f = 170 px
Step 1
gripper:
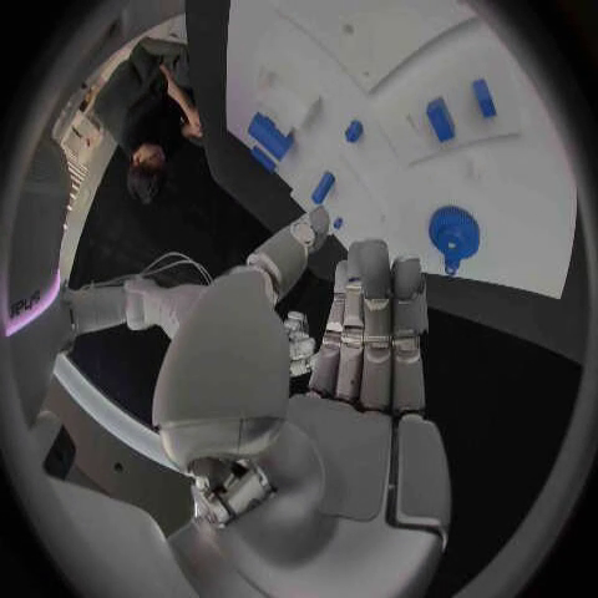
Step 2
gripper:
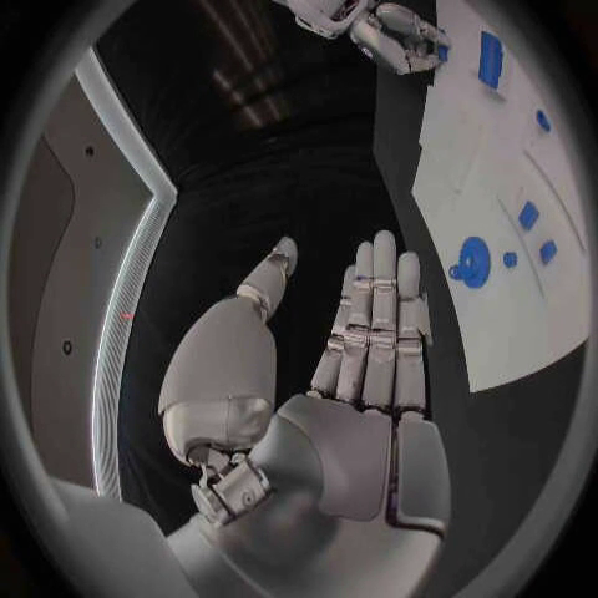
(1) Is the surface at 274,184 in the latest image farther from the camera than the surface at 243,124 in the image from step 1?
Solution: Yep.
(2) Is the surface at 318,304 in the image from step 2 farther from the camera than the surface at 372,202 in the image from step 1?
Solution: Yep.
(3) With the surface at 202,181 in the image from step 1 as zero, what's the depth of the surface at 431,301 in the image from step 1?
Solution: Approximately -20.2 in.
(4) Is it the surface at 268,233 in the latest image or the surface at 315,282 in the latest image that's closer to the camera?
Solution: The surface at 315,282 in the latest image.
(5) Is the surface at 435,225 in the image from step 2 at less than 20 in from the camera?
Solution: Yep.
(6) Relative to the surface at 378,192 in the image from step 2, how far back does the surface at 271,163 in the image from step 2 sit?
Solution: Approximately 11.1 in.
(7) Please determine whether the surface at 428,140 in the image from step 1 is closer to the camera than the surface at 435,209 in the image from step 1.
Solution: Yep.
